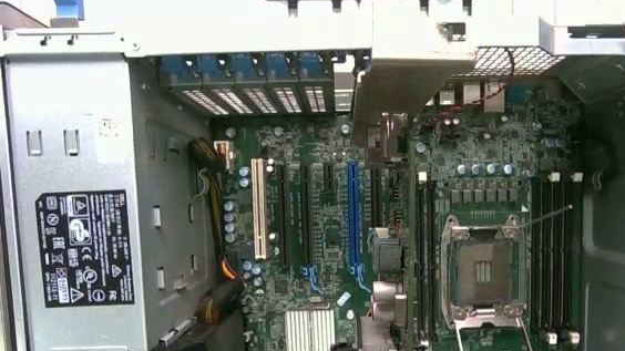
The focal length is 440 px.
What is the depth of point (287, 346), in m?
0.388
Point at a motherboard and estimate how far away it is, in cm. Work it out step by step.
Position in the image: (318, 219)
Opposite edges: (235, 255), (579, 243)
Span in pixels = √((579 - 235)² + (255 - 243)²) = 344 px
Actual span ≈ 31.0 cm
Depth = focal length · actual span / span in pixels = 440 · 31.0 / 344 = 39.7 cm
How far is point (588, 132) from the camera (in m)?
0.377
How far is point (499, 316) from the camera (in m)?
0.391
